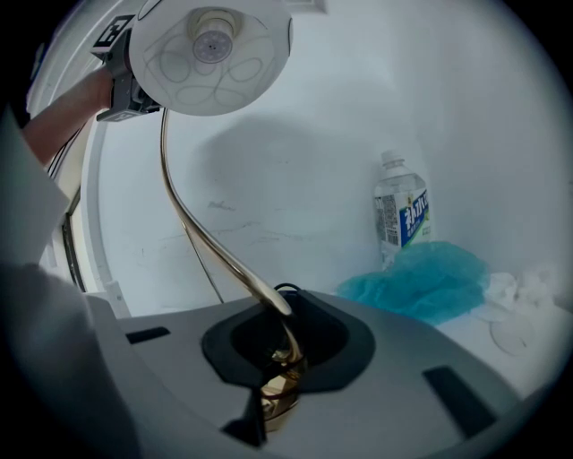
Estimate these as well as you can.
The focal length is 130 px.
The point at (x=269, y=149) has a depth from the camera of 0.186 meters.
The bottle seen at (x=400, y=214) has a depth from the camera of 0.143 meters.
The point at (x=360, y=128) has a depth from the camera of 0.182 meters.
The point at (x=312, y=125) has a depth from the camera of 0.183 meters.
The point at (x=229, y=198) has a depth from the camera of 0.195 meters.
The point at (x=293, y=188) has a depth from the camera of 0.193 meters.
